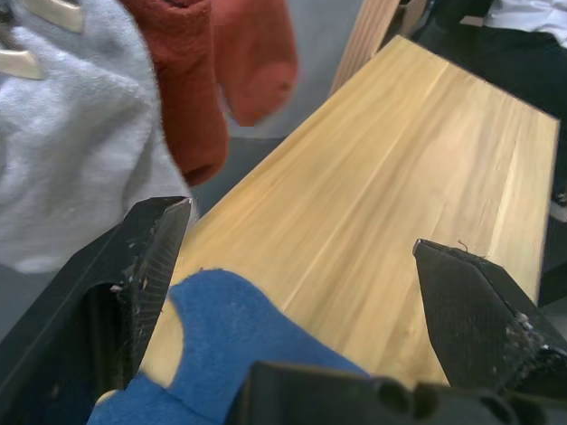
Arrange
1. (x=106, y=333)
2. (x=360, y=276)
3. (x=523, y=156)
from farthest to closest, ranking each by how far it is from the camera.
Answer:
(x=523, y=156), (x=360, y=276), (x=106, y=333)

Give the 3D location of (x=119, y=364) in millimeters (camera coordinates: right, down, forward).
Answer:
(-32, 30, 68)

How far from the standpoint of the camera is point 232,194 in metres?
0.351

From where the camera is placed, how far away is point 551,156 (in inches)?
16.94

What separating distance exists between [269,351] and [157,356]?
0.255 feet

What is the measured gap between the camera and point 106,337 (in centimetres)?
6.5

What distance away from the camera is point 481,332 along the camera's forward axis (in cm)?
7.3

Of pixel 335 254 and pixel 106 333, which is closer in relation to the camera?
pixel 106 333

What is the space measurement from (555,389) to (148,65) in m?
0.151

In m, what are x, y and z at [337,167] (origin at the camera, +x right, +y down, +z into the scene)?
(0.059, -0.048, 0.388)

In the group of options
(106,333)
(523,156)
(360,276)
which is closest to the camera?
(106,333)

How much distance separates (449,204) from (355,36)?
1.049 feet

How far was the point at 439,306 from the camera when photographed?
9.2cm

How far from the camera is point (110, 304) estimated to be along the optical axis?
0.062 m

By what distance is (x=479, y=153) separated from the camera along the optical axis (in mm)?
423

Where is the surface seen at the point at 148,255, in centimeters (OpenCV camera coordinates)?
(-2.7, 0.9, 7.1)

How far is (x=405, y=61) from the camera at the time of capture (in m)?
0.541

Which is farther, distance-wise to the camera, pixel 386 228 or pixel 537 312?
pixel 386 228

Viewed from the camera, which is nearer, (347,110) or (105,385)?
(105,385)

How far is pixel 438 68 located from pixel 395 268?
14.54 inches

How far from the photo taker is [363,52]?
0.552m

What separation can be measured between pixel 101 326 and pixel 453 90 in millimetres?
547

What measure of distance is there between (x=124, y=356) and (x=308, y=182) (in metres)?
0.314
